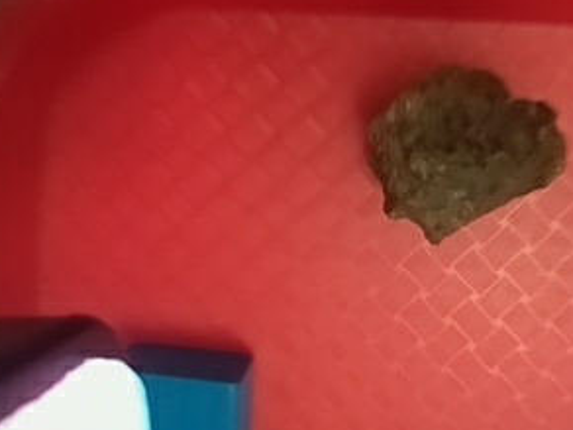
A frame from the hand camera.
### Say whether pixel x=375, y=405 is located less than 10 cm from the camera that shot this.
No.

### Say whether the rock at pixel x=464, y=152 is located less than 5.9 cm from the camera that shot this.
No.

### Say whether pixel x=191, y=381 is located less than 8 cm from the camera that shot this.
No.

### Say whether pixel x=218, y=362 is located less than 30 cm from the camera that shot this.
Yes.

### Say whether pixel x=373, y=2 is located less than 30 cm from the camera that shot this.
Yes.

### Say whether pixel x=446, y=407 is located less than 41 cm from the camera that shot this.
Yes.

